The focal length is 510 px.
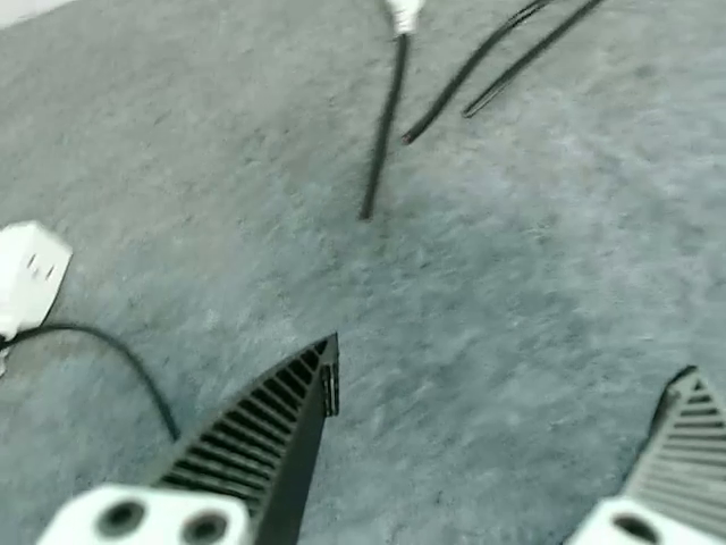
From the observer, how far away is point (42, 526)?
0.212 metres

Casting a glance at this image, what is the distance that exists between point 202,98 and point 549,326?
232 millimetres

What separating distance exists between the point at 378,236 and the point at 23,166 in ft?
0.779

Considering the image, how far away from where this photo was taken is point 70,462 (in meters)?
0.221

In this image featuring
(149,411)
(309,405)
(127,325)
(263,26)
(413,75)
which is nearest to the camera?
(309,405)

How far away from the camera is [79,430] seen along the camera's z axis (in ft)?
0.744

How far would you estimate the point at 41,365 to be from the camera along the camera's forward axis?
24.8 centimetres

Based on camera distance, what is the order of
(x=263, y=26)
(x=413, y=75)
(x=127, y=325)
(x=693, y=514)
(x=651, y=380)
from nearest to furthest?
(x=693, y=514) → (x=651, y=380) → (x=127, y=325) → (x=413, y=75) → (x=263, y=26)

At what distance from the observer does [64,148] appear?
314 millimetres

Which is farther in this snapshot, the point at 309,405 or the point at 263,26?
the point at 263,26

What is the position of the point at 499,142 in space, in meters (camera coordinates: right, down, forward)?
(0.063, -0.060, 0.237)

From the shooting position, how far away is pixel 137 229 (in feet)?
0.886

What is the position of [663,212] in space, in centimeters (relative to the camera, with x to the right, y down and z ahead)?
(11.9, -2.4, 20.3)

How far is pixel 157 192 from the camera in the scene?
27.8cm

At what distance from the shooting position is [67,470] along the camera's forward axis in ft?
0.722

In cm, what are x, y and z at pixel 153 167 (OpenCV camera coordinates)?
(-11.7, -5.9, 28.7)

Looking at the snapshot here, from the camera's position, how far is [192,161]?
28.2 cm

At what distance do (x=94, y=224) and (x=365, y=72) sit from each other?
0.169 metres

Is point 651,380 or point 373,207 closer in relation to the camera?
point 651,380

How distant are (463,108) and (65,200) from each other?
226 millimetres

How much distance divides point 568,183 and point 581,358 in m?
0.076

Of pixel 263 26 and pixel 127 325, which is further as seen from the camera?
pixel 263 26
